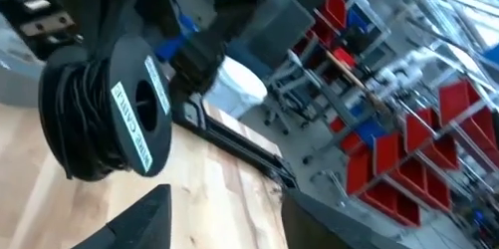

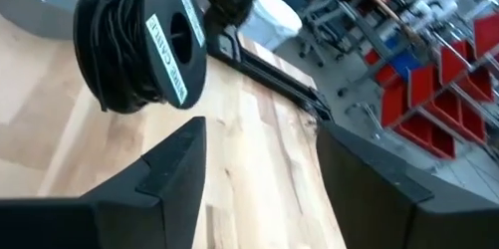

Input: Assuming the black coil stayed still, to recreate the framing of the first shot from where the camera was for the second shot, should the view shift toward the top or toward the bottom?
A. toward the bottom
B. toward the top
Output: B
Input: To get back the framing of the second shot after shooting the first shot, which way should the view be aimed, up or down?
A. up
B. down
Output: B
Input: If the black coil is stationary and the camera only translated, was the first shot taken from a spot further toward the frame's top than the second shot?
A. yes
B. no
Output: A
